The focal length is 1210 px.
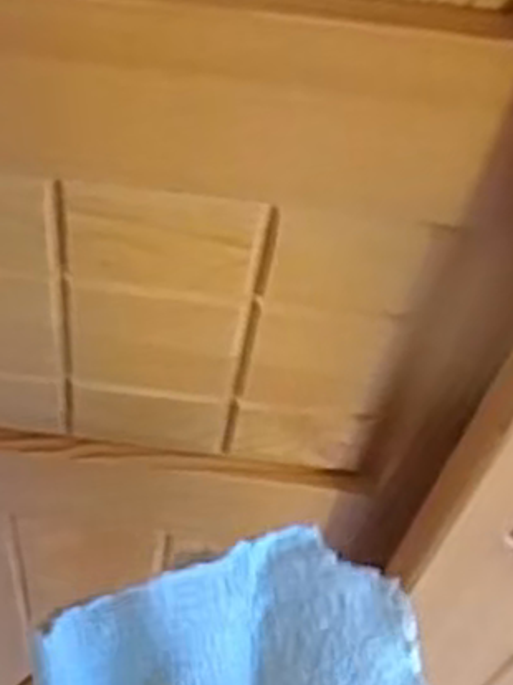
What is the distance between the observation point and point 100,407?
1.734 ft

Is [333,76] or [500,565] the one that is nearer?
[333,76]

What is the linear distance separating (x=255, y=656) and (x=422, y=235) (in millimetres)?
158

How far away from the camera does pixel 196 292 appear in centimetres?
44.6

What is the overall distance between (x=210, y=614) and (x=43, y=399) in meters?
0.146

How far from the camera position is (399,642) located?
43.2 centimetres

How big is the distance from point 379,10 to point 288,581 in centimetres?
20.5

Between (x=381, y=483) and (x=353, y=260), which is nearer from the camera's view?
(x=353, y=260)

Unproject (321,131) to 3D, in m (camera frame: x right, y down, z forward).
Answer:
(0.019, -0.062, 0.376)

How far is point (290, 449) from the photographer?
53.8 centimetres

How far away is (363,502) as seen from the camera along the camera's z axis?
569mm

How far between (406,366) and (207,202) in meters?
0.115

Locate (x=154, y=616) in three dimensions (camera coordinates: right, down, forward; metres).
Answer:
(-0.035, 0.095, 0.412)

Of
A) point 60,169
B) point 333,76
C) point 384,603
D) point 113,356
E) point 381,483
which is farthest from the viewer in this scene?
point 381,483

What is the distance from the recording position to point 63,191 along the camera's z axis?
1.318ft

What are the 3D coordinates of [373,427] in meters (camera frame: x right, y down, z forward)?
(0.050, 0.037, 0.524)

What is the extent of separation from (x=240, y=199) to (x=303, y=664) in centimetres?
16.4

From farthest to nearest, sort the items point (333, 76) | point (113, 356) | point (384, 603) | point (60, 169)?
point (113, 356) → point (384, 603) → point (60, 169) → point (333, 76)

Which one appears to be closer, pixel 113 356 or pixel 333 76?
pixel 333 76

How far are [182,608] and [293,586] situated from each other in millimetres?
49

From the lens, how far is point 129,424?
1.772ft

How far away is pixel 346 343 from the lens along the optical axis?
46.5 centimetres

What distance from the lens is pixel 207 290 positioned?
0.445 meters
